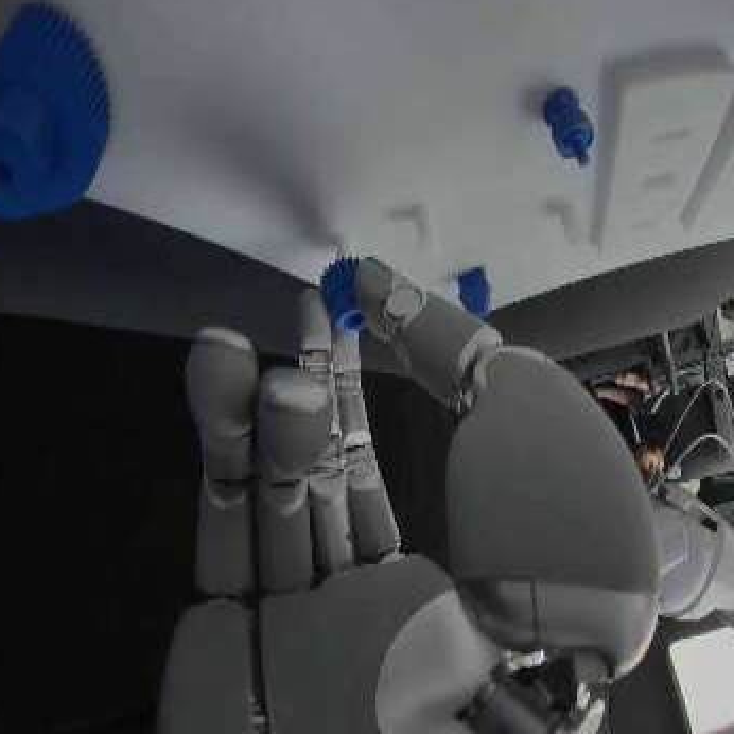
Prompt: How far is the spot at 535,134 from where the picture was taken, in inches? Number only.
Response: 3.2

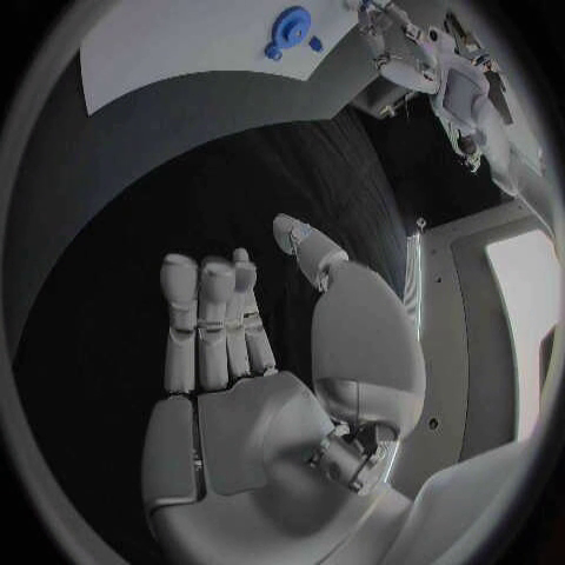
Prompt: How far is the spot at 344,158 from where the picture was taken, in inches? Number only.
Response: 53.4

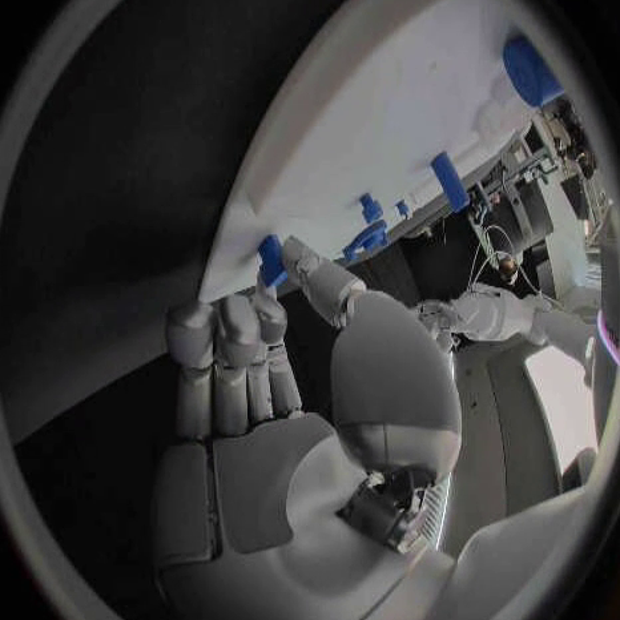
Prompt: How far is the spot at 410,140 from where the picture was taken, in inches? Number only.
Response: 2.6

